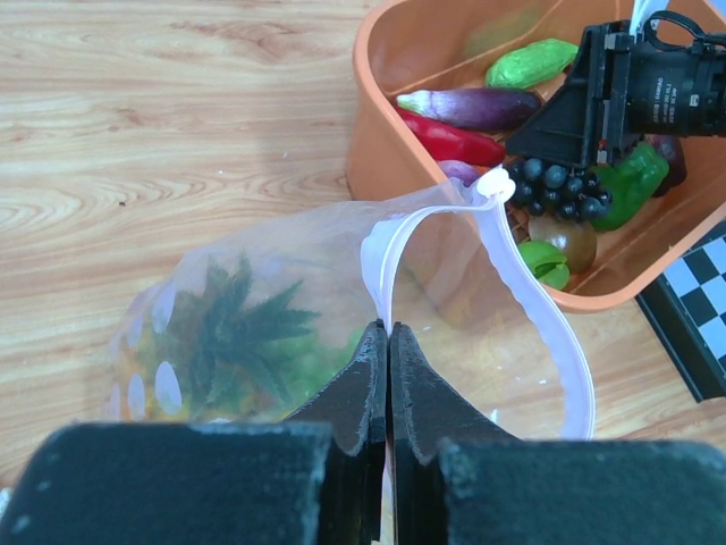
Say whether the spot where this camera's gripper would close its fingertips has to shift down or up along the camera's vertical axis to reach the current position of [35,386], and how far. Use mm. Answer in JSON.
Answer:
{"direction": "down", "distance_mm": 66}

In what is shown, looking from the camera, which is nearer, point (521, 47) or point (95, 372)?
point (95, 372)

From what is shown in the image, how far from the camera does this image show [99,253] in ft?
1.381

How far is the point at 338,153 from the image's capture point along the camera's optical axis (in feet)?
1.651

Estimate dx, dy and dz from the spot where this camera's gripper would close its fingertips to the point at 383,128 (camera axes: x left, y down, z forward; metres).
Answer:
(-0.006, -0.116, 0.185)

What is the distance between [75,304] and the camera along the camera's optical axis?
0.403 meters

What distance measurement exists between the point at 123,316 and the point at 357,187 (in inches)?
8.81

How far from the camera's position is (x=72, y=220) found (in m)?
0.426

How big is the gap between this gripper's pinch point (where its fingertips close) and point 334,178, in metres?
0.363

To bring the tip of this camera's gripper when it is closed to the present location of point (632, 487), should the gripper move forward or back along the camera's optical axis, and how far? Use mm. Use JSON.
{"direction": "back", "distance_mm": 118}

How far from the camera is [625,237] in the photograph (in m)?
0.508

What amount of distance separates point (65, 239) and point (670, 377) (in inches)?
23.30

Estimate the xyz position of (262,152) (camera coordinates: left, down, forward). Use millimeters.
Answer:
(97, -117, 486)

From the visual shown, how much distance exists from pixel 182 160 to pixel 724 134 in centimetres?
43.7

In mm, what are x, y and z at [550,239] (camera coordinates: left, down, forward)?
(-179, -32, 457)

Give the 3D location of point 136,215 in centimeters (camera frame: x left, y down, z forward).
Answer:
(19.6, -5.0, 43.9)

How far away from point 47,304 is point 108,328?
0.050 metres

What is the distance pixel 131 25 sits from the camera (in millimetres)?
507

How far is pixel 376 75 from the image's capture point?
41.7 centimetres

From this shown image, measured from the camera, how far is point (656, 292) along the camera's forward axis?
495 millimetres

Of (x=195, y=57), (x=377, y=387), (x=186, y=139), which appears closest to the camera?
(x=377, y=387)

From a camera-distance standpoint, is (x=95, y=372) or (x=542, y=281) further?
(x=542, y=281)

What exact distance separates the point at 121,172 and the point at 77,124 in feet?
0.202

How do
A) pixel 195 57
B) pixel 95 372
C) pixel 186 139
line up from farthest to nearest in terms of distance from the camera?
pixel 195 57, pixel 186 139, pixel 95 372

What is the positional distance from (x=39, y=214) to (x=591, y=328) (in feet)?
1.713

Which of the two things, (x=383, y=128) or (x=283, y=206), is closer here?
(x=383, y=128)

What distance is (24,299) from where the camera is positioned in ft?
1.302
